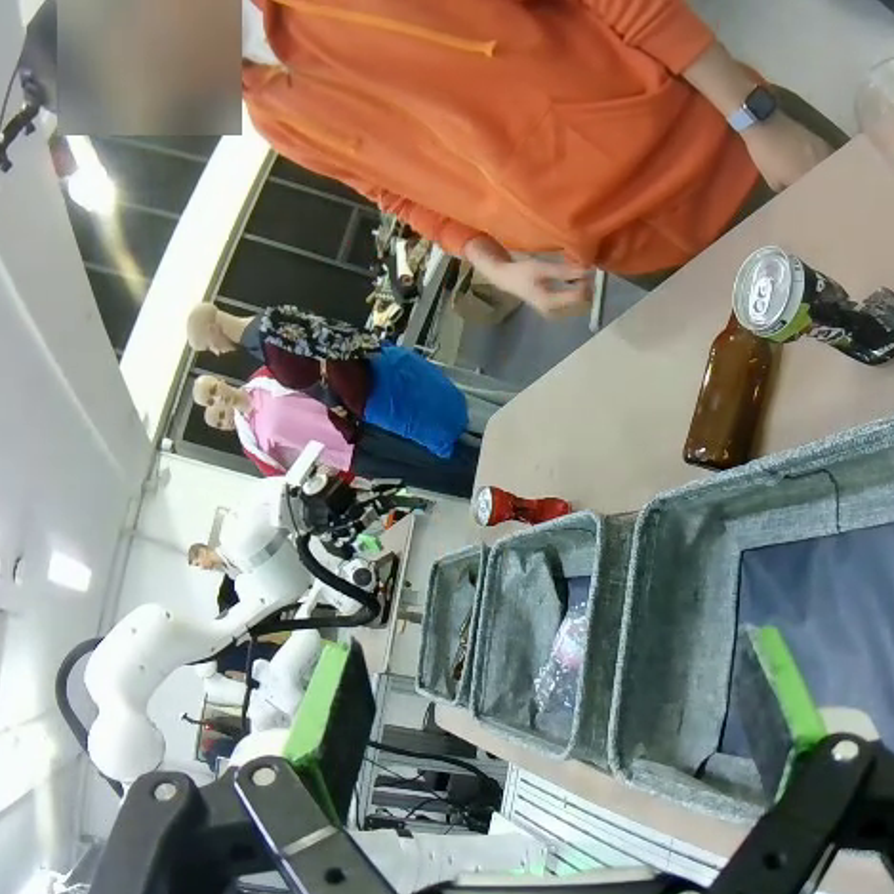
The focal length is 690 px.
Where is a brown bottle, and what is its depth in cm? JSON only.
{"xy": [734, 386], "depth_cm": 55.9}
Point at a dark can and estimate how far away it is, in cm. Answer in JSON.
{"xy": [786, 302], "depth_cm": 38.9}
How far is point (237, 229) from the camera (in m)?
5.381
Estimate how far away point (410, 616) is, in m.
2.374
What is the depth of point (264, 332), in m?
2.189
